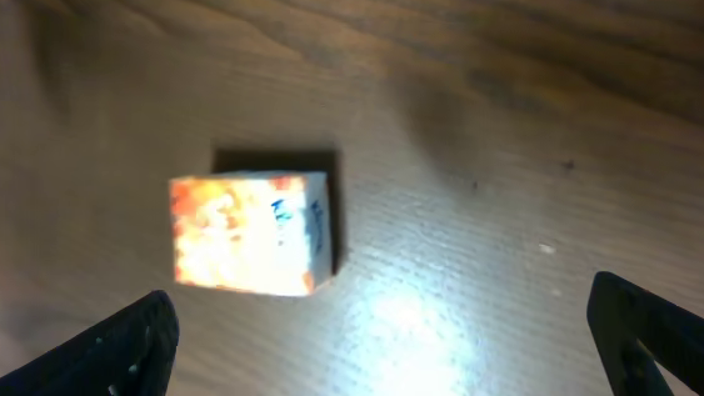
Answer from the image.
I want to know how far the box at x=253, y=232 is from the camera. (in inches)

6.9 inches.

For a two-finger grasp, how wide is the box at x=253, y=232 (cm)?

7.5 centimetres.

